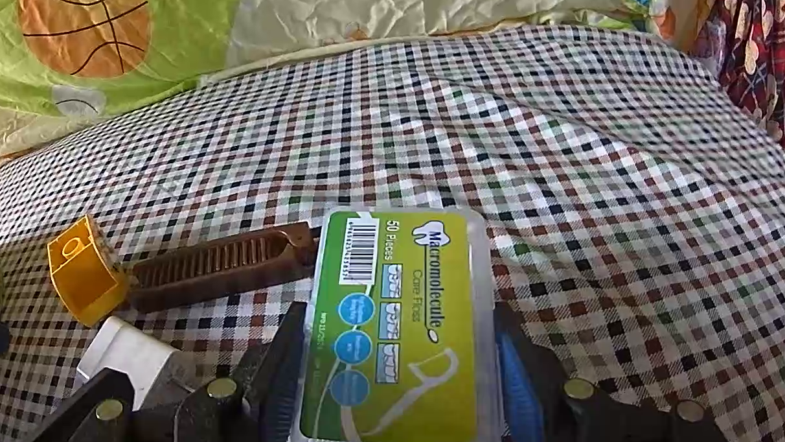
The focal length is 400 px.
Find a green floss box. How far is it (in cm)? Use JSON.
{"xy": [401, 380], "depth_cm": 9.2}
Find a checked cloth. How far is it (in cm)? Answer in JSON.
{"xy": [660, 245], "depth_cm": 16.8}
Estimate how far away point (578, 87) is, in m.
0.283
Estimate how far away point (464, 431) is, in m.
0.083
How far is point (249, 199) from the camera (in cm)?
22.4
